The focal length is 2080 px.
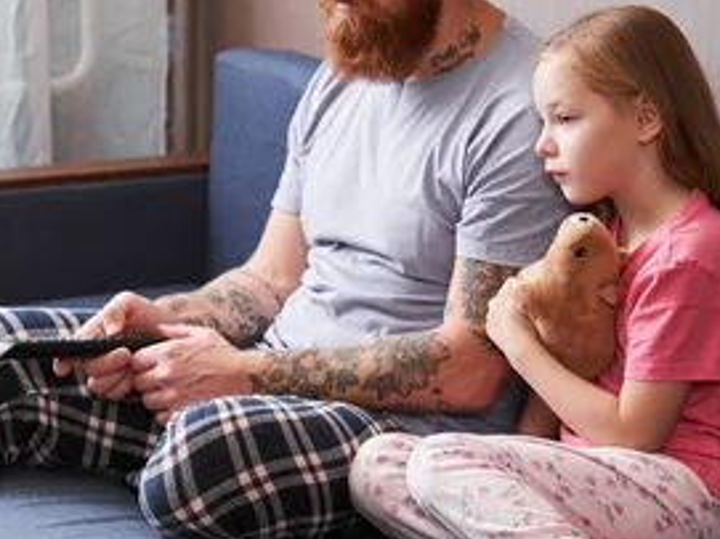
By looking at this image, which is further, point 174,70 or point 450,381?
point 174,70

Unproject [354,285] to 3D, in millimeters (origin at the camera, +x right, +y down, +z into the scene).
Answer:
(-7, 19, 2499)

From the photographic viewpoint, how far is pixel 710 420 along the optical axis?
2.15 meters

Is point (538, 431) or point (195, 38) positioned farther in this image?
point (195, 38)

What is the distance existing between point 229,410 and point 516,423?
1.25 ft

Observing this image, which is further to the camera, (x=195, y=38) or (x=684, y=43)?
(x=195, y=38)

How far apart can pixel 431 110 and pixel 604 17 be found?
0.31 meters

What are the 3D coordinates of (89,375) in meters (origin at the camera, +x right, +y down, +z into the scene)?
(-0.31, 0.12, 2.37)

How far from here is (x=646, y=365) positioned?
2.10 meters

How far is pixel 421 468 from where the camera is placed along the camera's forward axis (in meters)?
2.08

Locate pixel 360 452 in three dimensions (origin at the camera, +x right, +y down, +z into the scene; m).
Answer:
(0.00, 0.19, 2.18)

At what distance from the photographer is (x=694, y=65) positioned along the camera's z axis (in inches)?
87.0

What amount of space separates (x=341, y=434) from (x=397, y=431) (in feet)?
0.38

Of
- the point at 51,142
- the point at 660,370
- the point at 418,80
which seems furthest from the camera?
the point at 51,142

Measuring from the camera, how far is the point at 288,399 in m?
2.23

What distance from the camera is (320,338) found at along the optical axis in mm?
2504

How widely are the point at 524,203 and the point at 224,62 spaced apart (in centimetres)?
101

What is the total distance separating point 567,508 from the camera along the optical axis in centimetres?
204

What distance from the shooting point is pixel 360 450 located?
219 centimetres

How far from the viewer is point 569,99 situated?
7.23 feet

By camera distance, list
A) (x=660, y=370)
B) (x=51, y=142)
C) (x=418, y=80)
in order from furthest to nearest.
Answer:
(x=51, y=142)
(x=418, y=80)
(x=660, y=370)

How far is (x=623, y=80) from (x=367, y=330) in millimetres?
471

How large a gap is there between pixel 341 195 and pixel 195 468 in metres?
0.54
